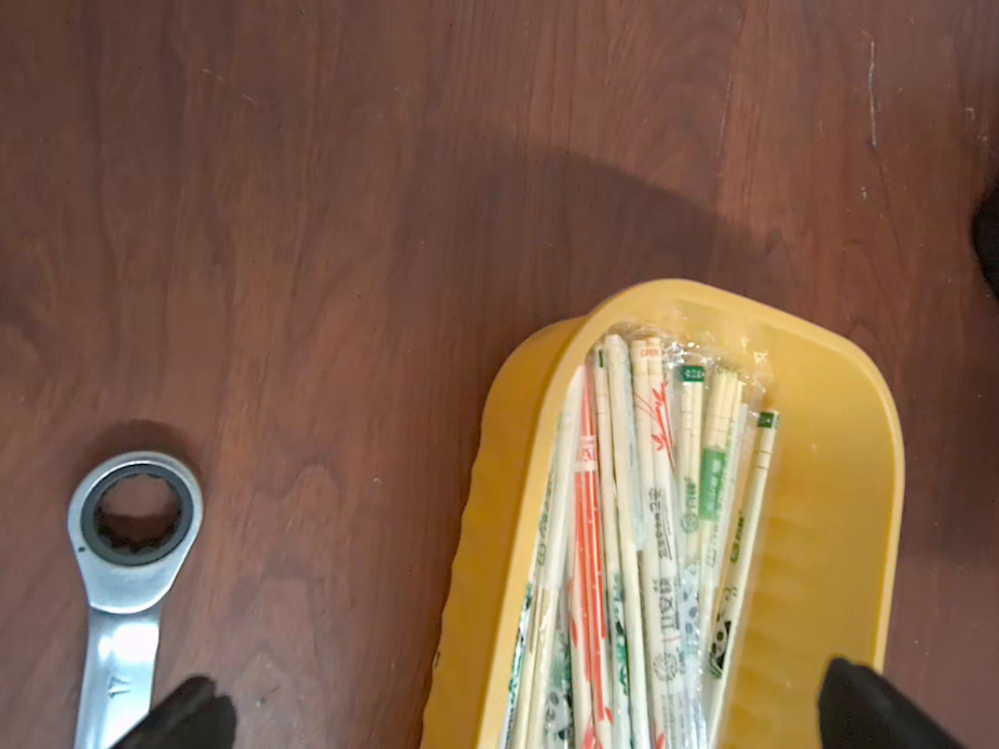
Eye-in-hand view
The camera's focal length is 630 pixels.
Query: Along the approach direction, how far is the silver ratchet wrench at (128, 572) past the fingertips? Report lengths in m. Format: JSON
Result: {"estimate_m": 0.059}
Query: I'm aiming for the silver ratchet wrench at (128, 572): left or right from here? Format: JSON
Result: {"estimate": "left"}
